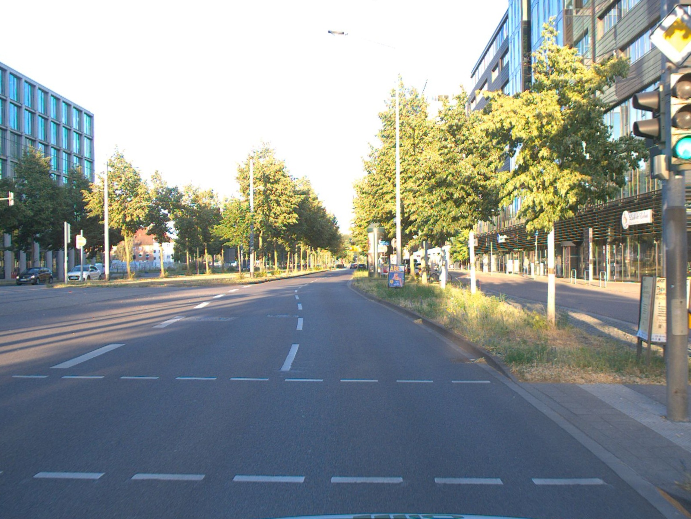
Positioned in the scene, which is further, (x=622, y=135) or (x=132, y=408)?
(x=622, y=135)

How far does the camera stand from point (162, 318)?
18.4 meters

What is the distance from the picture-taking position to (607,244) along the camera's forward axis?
46496 millimetres

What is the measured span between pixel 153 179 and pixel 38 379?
208 feet

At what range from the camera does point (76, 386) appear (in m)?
8.52

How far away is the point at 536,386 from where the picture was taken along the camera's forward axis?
8.47 meters

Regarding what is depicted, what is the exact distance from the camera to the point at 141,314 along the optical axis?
750 inches

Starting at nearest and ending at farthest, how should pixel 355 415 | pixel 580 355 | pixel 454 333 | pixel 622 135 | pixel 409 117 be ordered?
pixel 355 415 < pixel 580 355 < pixel 622 135 < pixel 454 333 < pixel 409 117

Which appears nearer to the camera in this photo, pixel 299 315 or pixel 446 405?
pixel 446 405

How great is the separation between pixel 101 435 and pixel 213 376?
10.3 ft

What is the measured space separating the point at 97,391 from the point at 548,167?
7.61 metres

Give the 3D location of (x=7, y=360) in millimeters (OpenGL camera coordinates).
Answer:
(-5050, -1434, -10630)

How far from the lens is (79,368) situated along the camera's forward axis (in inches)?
389

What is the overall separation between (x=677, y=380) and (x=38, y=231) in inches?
2656

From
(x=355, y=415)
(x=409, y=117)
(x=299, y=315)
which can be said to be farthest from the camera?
(x=409, y=117)

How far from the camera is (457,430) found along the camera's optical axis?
6313 millimetres

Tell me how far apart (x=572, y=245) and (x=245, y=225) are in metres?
25.0

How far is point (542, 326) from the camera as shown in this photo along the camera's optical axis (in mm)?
12753

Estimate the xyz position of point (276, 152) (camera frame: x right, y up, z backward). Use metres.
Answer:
(-5.92, 8.80, -60.19)

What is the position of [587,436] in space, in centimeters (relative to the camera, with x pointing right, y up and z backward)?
(214, -149, -609)

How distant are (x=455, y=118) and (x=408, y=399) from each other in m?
14.3

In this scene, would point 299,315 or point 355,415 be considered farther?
point 299,315

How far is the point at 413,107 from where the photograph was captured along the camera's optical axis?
38554 millimetres
